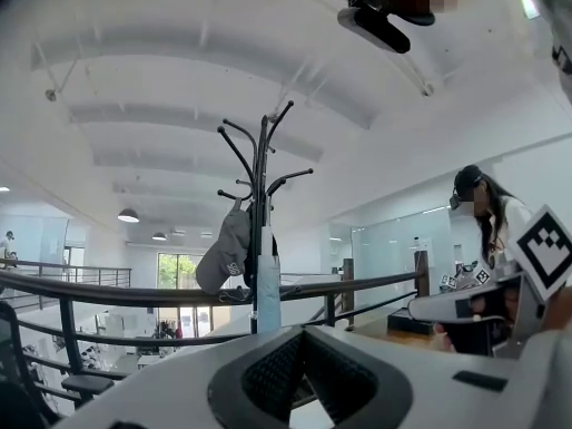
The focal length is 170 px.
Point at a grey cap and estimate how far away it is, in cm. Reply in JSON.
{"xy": [222, 262], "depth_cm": 43.9}
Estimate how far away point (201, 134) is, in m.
2.761
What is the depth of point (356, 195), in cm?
286.9
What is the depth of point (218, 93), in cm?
204.2
